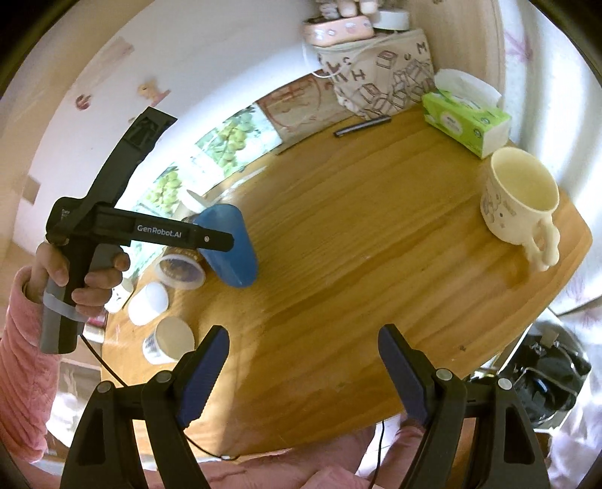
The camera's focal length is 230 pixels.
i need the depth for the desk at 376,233 276 millimetres
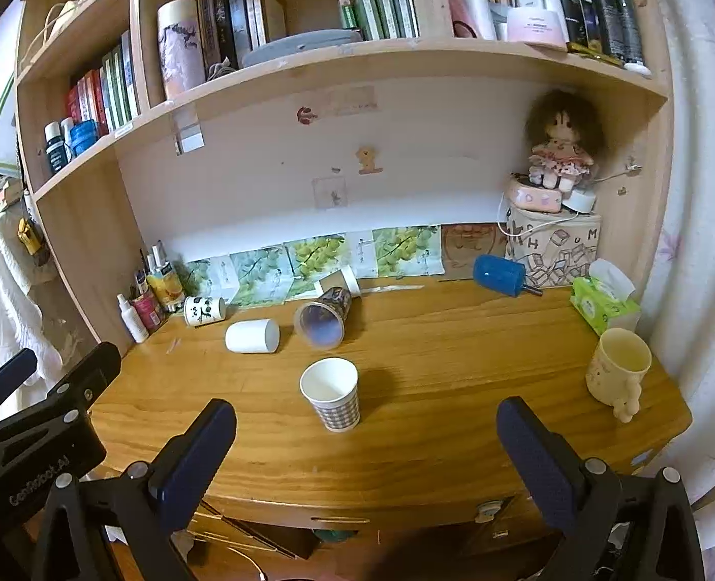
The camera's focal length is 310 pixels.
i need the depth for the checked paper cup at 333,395 378 millimetres
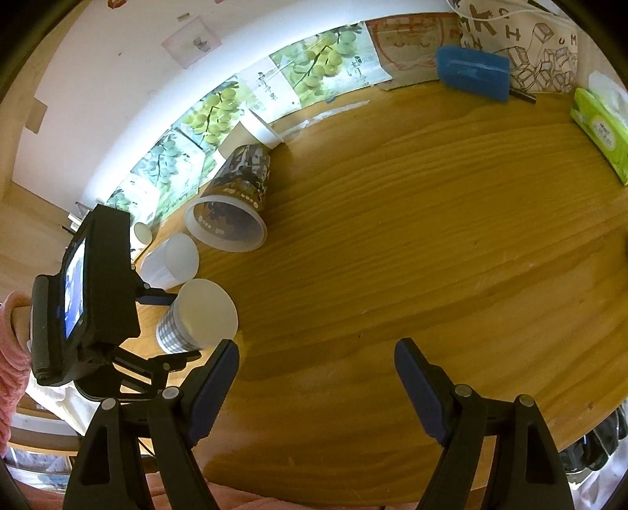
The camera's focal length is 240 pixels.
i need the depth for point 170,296 220 millimetres
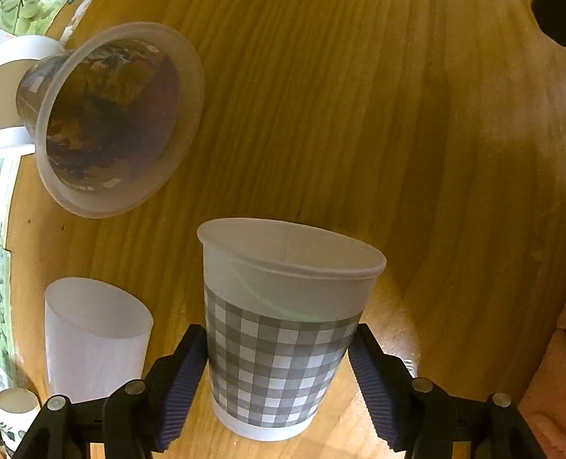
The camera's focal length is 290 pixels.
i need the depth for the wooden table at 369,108 141 millimetres
